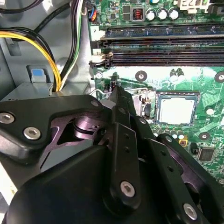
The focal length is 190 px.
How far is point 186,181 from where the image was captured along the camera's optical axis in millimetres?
106

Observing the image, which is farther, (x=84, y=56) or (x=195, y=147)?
(x=195, y=147)

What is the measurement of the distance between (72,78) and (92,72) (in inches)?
0.98

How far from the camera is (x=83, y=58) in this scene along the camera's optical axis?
0.20m

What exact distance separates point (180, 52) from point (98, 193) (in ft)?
0.47

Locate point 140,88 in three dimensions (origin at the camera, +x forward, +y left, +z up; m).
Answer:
(0.190, -0.029, 0.025)

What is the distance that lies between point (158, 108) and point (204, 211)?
125mm

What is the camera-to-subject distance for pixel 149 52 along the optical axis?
0.17 metres

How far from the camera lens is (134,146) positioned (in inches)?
3.56

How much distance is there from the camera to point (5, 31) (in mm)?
125

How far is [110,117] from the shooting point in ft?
0.39

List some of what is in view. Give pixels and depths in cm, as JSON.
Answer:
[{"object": "cpu", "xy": [176, 109], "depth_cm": 19.8}]

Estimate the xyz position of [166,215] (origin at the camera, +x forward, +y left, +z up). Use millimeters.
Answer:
(69, -20, -38)

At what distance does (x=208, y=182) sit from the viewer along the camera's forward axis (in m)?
0.10

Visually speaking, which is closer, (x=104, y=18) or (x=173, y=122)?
(x=104, y=18)

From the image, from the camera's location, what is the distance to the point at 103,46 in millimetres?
162

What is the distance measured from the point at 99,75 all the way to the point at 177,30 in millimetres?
85

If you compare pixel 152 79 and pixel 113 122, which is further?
pixel 152 79
